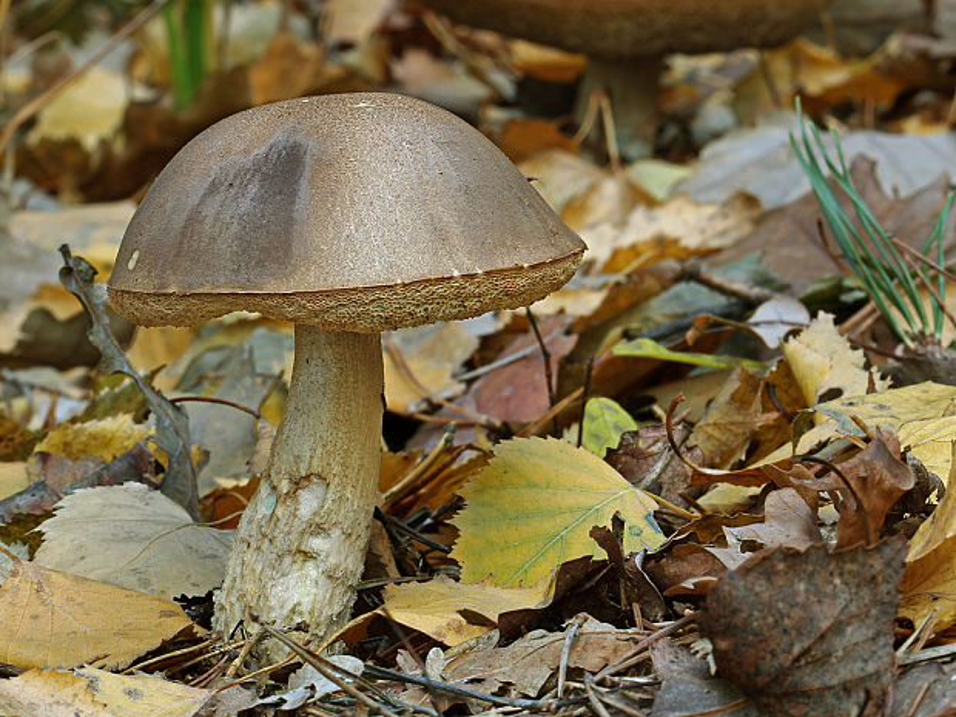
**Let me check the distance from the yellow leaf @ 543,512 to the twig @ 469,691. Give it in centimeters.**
5.8 centimeters

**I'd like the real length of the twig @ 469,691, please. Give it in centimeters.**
4.2 centimeters

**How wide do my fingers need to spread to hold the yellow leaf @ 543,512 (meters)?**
0.029 meters

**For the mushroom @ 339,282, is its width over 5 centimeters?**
Yes

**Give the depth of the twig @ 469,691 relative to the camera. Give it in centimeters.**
30.9 centimeters

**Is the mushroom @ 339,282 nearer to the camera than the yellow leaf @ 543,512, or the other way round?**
The mushroom

